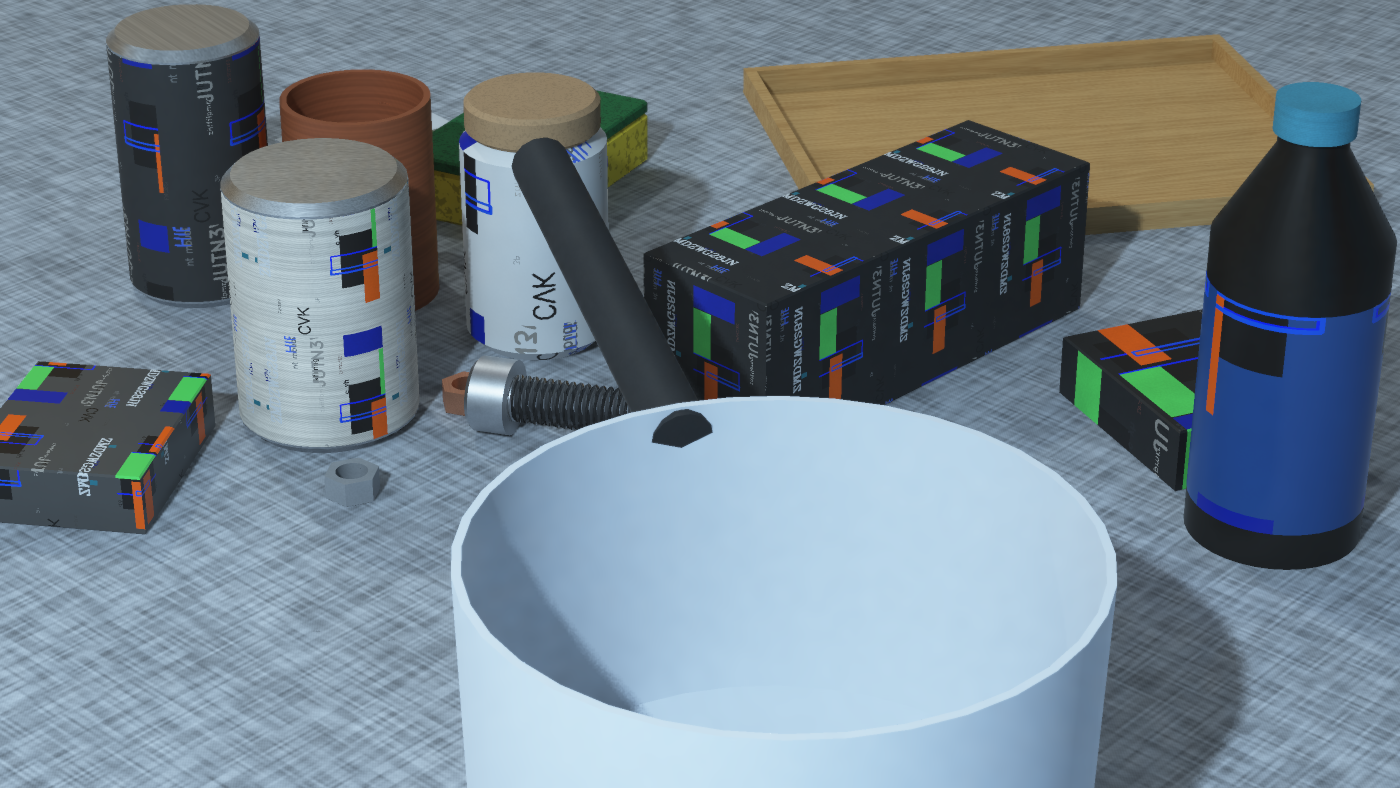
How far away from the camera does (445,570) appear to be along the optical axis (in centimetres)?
106.0

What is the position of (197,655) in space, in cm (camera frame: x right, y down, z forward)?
(-18.0, 9.3, 100.8)

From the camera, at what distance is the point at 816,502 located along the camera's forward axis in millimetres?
951

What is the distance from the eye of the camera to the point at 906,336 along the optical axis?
1.17 meters

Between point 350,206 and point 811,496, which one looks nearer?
point 811,496

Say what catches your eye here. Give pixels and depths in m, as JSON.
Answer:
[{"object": "box", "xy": [99, 444], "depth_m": 1.094}, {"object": "jar", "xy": [502, 223], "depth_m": 1.181}]

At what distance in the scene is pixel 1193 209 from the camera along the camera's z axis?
4.381 ft

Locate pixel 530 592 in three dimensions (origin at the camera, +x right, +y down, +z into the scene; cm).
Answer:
(-5.5, 6.5, 91.8)

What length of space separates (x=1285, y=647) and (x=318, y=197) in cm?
40.4

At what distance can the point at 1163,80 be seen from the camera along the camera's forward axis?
1.50 m

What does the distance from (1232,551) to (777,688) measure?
7.77 inches

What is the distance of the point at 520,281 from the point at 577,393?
0.08 meters

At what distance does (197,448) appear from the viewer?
1138 millimetres

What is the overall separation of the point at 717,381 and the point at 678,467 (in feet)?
0.65

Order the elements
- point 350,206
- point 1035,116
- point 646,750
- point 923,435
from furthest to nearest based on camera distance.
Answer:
point 1035,116, point 350,206, point 923,435, point 646,750

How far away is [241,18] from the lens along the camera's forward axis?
1238 millimetres

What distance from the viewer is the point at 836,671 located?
0.98 m

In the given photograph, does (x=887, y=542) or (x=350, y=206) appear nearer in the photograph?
(x=887, y=542)
